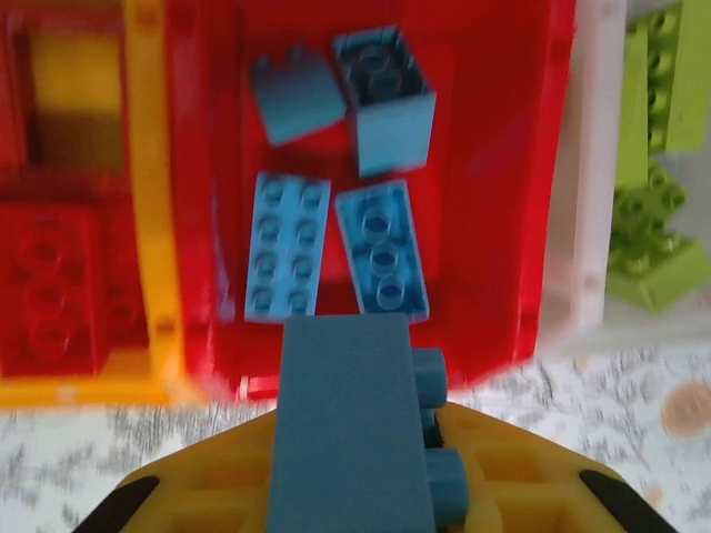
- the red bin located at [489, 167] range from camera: 16.8 centimetres
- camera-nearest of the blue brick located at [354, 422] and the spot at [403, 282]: the blue brick located at [354, 422]
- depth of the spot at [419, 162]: 19.5 centimetres
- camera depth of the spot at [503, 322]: 16.0 centimetres
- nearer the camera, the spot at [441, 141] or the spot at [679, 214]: the spot at [441, 141]
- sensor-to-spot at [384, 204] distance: 19.0 centimetres
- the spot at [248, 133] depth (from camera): 19.3 centimetres
